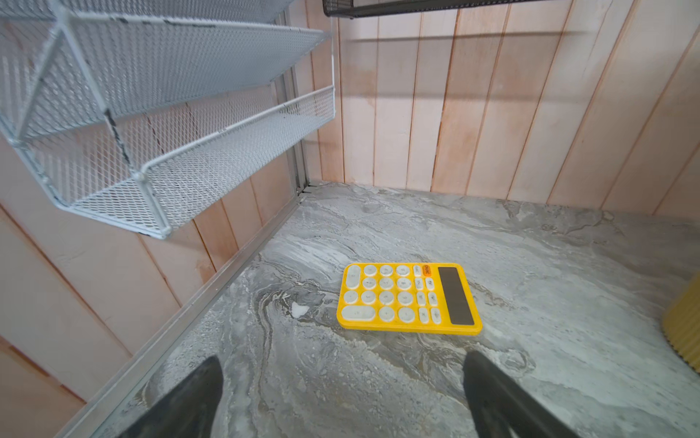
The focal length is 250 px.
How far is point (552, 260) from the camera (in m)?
0.30
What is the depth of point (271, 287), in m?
0.30
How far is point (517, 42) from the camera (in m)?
0.35
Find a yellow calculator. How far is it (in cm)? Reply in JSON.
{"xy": [395, 297], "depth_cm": 26.1}
